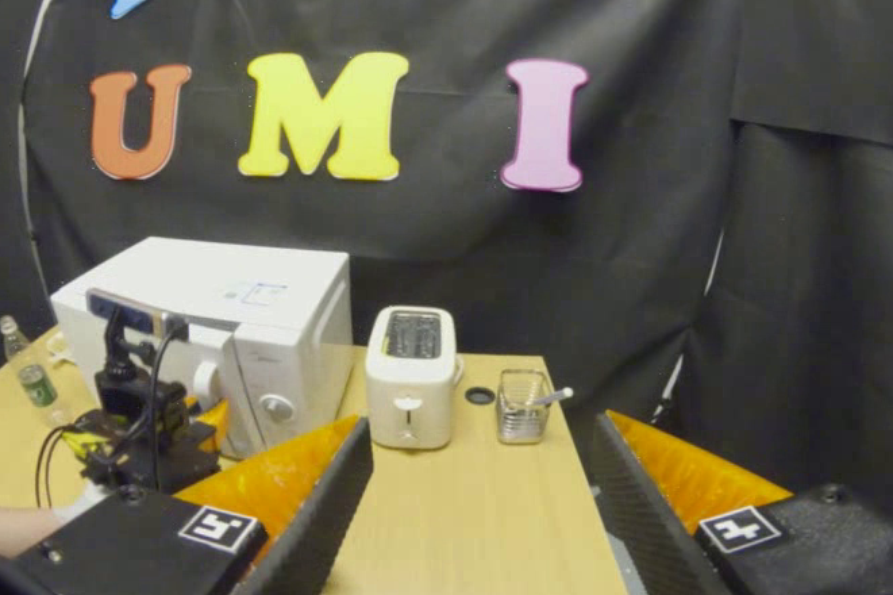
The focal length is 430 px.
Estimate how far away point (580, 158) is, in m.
0.855
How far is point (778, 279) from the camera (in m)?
0.663
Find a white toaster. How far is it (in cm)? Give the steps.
Location: (412, 342)
Edges: (365, 377), (460, 377)
Apparent size = 460 - 365 = 95 px
Actual size ≈ 12.6 cm
Distance from the camera = focal length · actual size / apparent size = 430 · 12.6 / 95 = 57.0 cm
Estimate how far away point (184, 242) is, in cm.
66.4
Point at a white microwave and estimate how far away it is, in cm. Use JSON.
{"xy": [262, 356], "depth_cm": 42.8}
